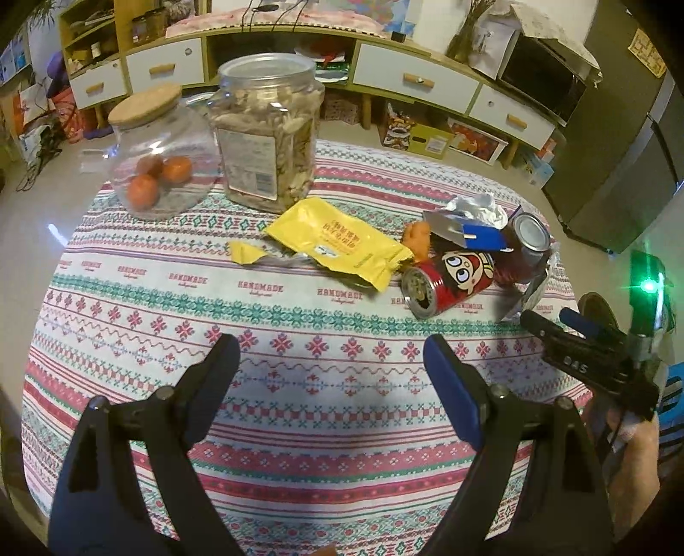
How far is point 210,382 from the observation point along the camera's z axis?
82 mm

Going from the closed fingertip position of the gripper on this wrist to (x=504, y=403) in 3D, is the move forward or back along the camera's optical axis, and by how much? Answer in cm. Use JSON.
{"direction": "back", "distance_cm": 6.7}

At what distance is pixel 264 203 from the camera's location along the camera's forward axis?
256 mm

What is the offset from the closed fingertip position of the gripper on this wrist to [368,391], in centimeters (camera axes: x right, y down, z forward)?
(3.0, 6.3, 6.1)

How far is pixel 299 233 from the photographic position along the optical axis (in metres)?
0.235

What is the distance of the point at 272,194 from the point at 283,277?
0.082 m

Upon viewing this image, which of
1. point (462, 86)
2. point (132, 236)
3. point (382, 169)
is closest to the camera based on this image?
point (132, 236)

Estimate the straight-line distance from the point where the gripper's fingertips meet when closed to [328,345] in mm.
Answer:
79

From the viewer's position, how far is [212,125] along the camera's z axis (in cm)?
19.1

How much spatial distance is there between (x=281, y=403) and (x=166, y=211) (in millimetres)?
230

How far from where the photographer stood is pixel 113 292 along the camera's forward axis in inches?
7.64

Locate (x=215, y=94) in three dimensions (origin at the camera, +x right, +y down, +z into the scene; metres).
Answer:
(-0.100, -0.151, 0.175)

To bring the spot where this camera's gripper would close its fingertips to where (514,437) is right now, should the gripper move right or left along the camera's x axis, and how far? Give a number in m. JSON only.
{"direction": "right", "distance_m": 0.051}

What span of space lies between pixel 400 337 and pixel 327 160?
0.232 metres

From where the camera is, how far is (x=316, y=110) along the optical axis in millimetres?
212

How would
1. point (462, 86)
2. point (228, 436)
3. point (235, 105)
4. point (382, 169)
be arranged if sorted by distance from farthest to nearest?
point (462, 86) → point (382, 169) → point (235, 105) → point (228, 436)

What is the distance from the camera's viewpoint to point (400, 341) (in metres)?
0.219

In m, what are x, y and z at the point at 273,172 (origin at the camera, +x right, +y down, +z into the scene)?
(-0.051, -0.086, 0.221)

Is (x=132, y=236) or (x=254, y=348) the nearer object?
(x=254, y=348)

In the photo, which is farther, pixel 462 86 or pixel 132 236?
pixel 462 86

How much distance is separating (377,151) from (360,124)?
2.477 feet

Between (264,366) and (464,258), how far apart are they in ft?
0.636

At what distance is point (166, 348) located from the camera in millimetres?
181

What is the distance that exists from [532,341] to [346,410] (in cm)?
23.3

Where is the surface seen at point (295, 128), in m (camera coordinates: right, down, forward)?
(-0.029, -0.114, 0.191)

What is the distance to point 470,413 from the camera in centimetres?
6.6
